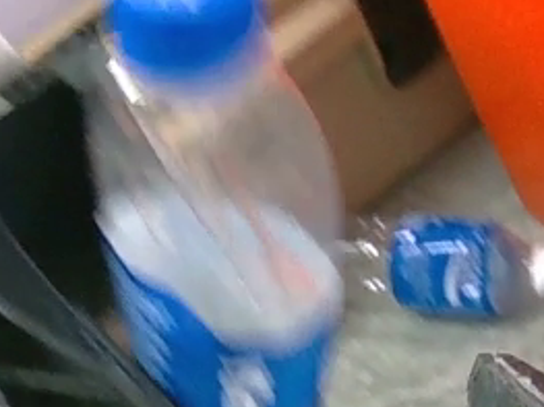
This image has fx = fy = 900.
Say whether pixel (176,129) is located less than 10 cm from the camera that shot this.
Nope.
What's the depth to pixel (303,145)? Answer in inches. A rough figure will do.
8 in.
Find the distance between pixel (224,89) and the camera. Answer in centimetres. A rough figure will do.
18 cm.
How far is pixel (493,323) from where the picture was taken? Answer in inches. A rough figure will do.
24 in.
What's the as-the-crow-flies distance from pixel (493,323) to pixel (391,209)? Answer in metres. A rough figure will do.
0.16 m.
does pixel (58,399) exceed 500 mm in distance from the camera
Nope.
